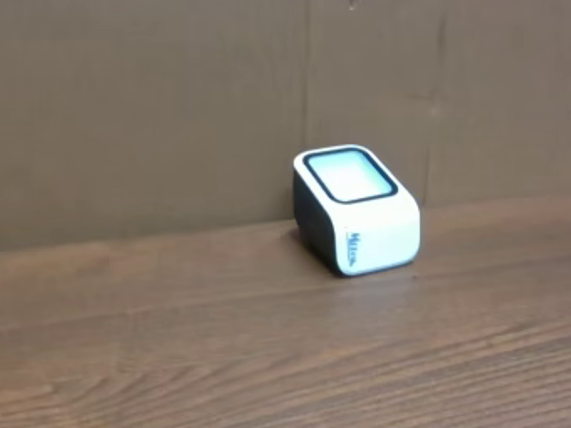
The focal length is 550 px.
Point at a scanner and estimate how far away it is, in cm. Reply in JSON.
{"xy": [355, 208], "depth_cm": 48.9}
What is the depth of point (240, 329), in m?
0.444
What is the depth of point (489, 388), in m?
0.363
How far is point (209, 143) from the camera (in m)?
0.592
